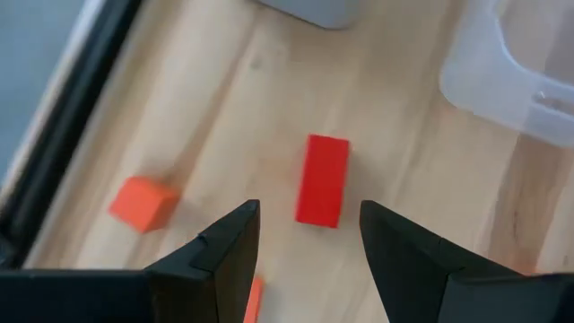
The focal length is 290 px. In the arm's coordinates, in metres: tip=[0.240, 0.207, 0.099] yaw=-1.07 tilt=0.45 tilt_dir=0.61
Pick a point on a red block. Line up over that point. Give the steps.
Red block: at (319, 202)
Spot straight below the gripper: (311, 205)
Error right in the picture: about 0.005 m
Error up in the picture: about 0.003 m
Picture right, in the arm's axes = (cos(yaw), sin(yaw)) = (cos(-1.07), sin(-1.07)) = (0.480, -0.877)
Picture up, in the arm's axes = (-sin(yaw), cos(yaw)) = (0.877, 0.480)
Move = error right * picture right + error up * picture up = 0.005 * (0.480, -0.877) + 0.003 * (0.877, 0.480) = (0.005, -0.003) m
Goal = tip + move = (0.240, 0.207) + (0.005, -0.003) = (0.245, 0.204) m
Length of the move = sqrt(0.005^2 + (-0.003)^2) = 0.006 m
Lined up already (within 0.02 m)? 0.006 < 0.02, so yes
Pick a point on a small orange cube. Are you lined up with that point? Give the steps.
Small orange cube: at (146, 201)
Spot straight below the gripper: (311, 205)
Error right in the picture: about -0.116 m
Error up in the picture: about 0.003 m
Picture right, in the arm's axes = (cos(yaw), sin(yaw)) = (cos(-1.07), sin(-1.07)) = (0.480, -0.877)
Picture up, in the arm's axes = (-sin(yaw), cos(yaw)) = (0.877, 0.480)
Move = error right * picture right + error up * picture up = -0.116 * (0.480, -0.877) + 0.003 * (0.877, 0.480) = (-0.053, 0.103) m
Goal = tip + move = (0.240, 0.207) + (-0.053, 0.103) = (0.187, 0.310) m
Length of the move = sqrt((-0.053)^2 + 0.103^2) = 0.116 m
Lined up (within 0.02 m)? 0.116 >= 0.02, so no
